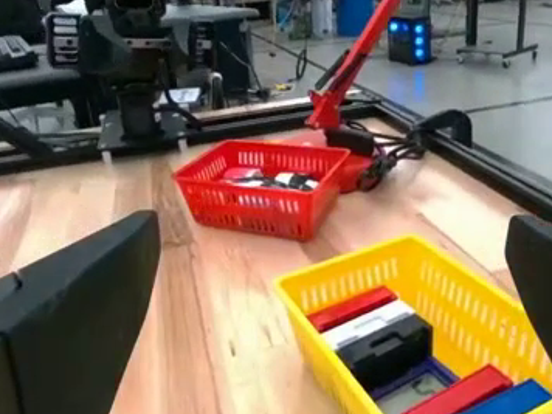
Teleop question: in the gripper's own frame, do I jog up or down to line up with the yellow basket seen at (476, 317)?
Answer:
Shift down.
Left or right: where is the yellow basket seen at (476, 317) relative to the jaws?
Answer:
right
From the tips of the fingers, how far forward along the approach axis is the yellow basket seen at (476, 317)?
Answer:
About 154 millimeters, forward only.
